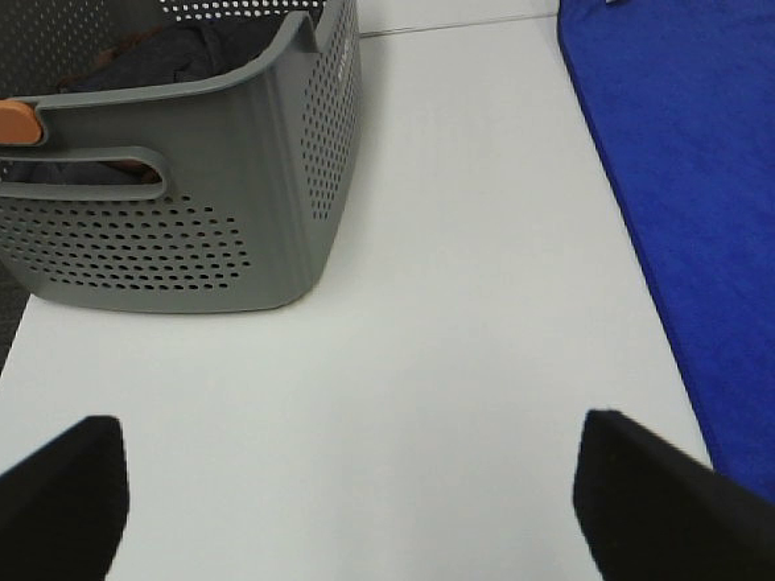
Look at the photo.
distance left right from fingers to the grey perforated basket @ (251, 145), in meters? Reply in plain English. Taken left-right from the claw, the grey perforated basket @ (251, 145) is located 0.049 m left.
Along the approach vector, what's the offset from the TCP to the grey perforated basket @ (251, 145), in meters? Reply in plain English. In the gripper's forward direction, the gap from the tips to the grey perforated basket @ (251, 145) measures 0.253 m.
